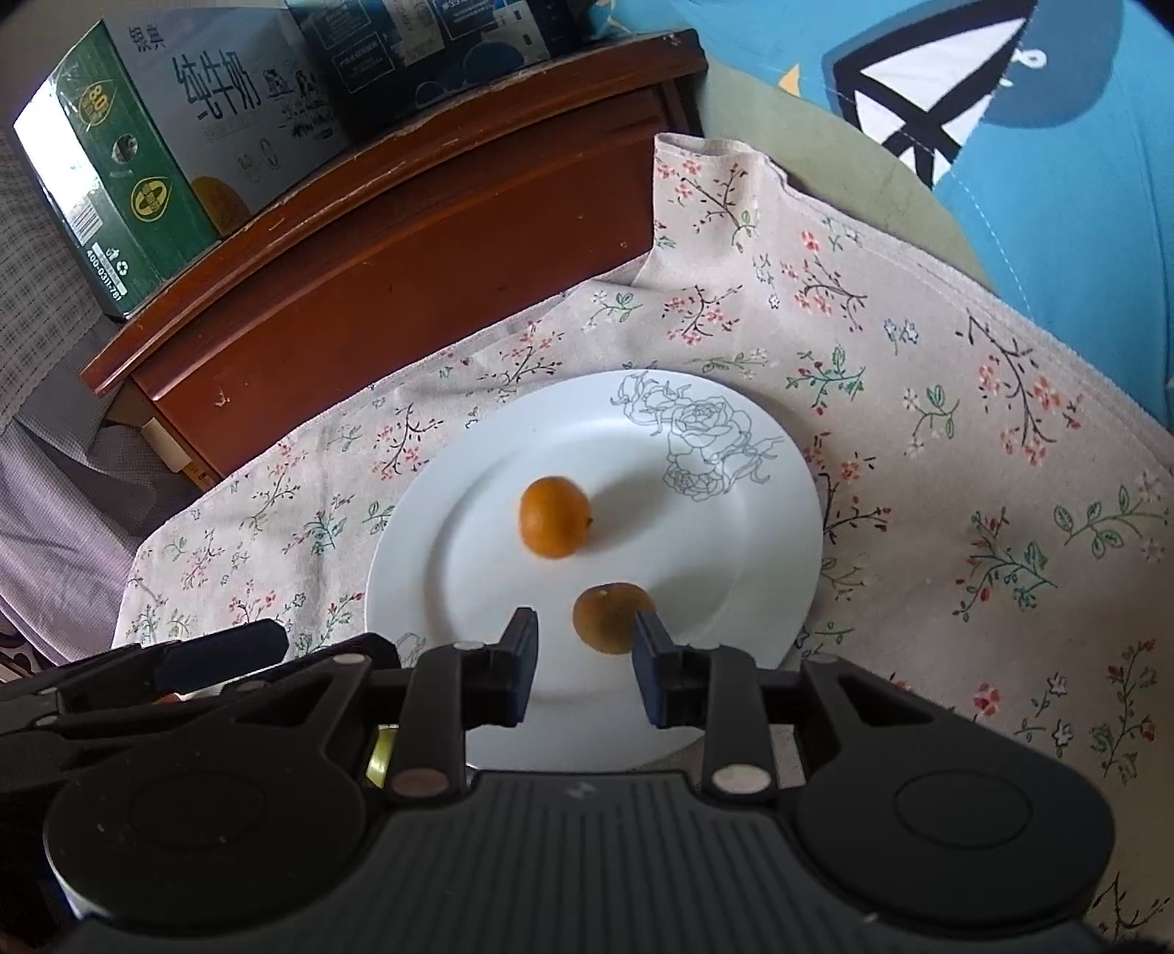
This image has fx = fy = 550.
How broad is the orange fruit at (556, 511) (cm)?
~3.0 centimeters

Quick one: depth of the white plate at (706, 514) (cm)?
~22.5 centimeters

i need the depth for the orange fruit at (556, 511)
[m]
~0.222 meters

